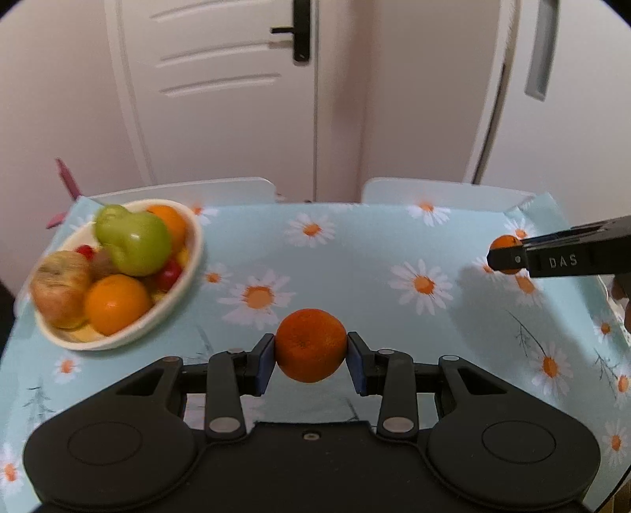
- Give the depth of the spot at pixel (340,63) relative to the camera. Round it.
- I'd say 90 centimetres.
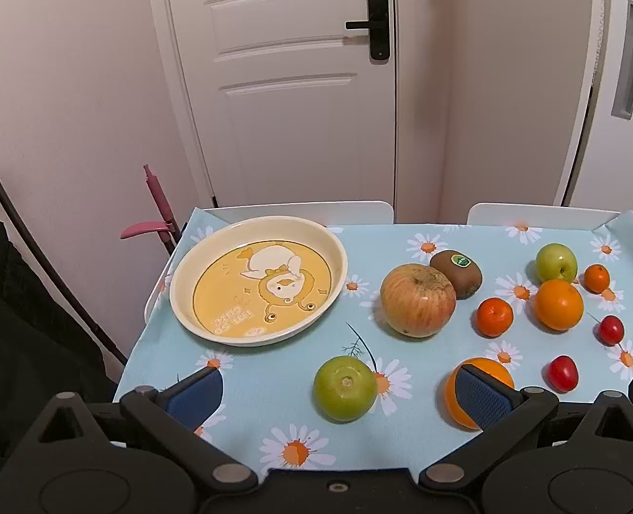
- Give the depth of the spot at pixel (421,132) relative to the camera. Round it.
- I'd say 126 centimetres.
